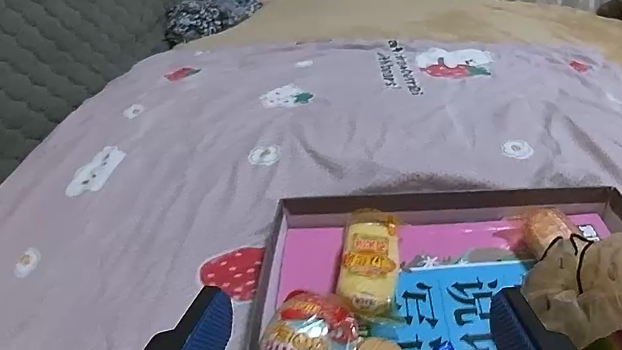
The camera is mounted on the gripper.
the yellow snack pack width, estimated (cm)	3.9
